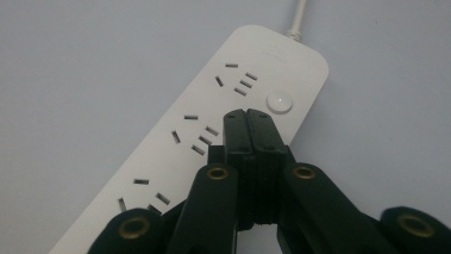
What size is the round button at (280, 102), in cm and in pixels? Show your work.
Actual span ≈ 1.4 cm
Endpoints: (267, 102), (292, 102)
Apparent span = 292 - 267 = 25 px
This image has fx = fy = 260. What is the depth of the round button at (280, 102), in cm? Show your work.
Distance from the camera = focal length * actual span / apparent span = 260 * 1.4 / 25 = 14.6 cm
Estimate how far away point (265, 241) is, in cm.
14.2
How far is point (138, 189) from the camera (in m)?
0.125
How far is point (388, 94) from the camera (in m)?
0.182
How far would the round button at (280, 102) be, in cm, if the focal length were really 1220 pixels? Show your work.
Distance from the camera = focal length * actual span / apparent span = 1220 * 1.4 / 25 = 68.3 cm
